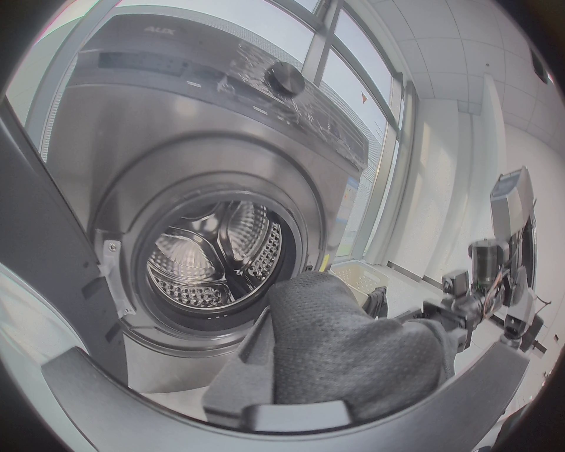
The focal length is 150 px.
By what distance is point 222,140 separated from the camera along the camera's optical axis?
6.78 inches

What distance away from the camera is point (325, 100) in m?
0.234

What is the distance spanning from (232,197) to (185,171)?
0.071 m

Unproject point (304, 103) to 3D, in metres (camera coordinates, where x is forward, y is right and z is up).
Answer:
(0.205, 0.035, 0.196)

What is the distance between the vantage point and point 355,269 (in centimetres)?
90.6

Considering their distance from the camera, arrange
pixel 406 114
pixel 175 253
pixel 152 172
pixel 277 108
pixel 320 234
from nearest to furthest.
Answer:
pixel 152 172, pixel 277 108, pixel 320 234, pixel 175 253, pixel 406 114

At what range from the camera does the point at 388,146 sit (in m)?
1.630

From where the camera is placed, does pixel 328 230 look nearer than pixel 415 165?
Yes

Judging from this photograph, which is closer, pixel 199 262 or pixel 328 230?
pixel 328 230

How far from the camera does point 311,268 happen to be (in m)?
0.380

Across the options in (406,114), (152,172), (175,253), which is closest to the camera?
(152,172)

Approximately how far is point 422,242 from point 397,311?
1305 millimetres

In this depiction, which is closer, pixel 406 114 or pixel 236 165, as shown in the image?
pixel 236 165

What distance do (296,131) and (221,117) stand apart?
0.376ft

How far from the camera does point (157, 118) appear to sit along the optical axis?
117mm

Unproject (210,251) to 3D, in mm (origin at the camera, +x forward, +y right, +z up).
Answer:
(510, -255, -92)

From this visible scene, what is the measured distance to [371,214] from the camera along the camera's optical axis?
1.831 meters

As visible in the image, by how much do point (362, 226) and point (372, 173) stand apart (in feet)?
2.343

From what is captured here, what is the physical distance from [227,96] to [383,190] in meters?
2.123

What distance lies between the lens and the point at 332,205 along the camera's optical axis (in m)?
0.336

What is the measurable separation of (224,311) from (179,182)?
32.5cm

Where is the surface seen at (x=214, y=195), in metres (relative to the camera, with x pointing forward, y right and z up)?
(0.192, -0.090, 0.039)

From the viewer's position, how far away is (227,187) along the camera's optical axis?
200 mm
